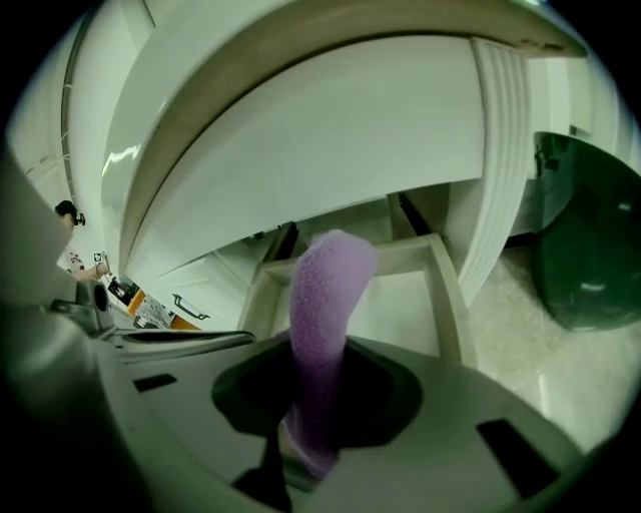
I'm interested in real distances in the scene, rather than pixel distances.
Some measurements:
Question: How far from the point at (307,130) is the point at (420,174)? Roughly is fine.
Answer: Roughly 71 millimeters

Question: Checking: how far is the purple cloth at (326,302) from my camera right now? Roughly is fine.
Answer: Roughly 78 millimeters

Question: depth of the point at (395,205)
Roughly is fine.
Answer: Roughly 385 millimeters

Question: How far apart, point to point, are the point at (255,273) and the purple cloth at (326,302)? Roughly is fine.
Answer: Roughly 179 millimeters

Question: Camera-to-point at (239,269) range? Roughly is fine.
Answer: Roughly 210 millimeters

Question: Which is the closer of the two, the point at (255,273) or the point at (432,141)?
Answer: The point at (432,141)

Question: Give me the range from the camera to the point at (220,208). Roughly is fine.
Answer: Roughly 109 millimeters

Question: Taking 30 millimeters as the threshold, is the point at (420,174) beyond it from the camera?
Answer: Yes

